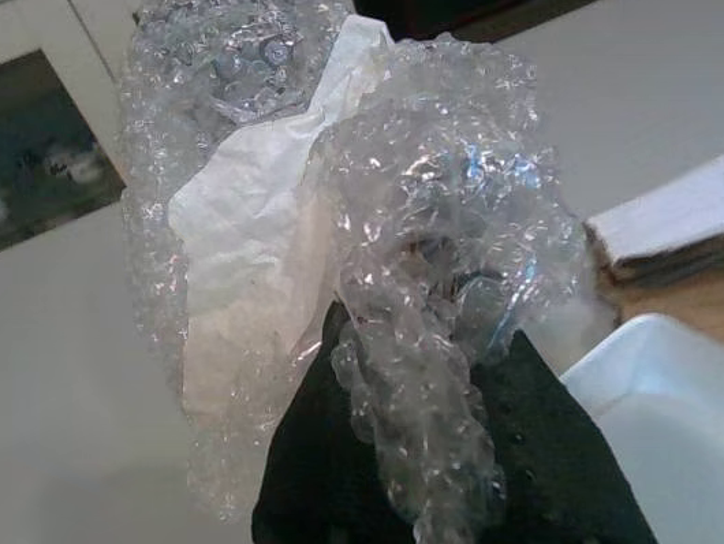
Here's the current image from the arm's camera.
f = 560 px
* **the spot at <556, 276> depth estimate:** 7.6 centimeters.
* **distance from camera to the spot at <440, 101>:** 8.6 centimeters.
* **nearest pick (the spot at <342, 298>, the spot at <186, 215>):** The spot at <342, 298>.
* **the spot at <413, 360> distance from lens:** 6.3 centimeters.
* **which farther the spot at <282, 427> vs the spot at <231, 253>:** The spot at <231, 253>.
